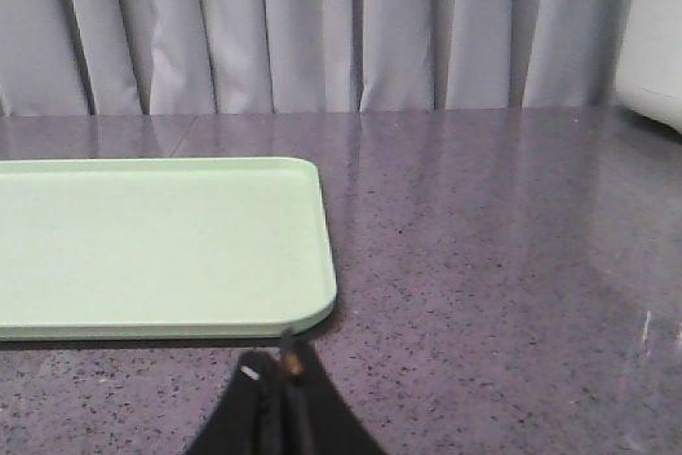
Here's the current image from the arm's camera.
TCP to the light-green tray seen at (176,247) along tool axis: 270 mm
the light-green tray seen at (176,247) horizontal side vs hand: Left
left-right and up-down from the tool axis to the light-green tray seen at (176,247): Left by 61 mm; down by 84 mm
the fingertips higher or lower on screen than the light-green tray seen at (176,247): Lower
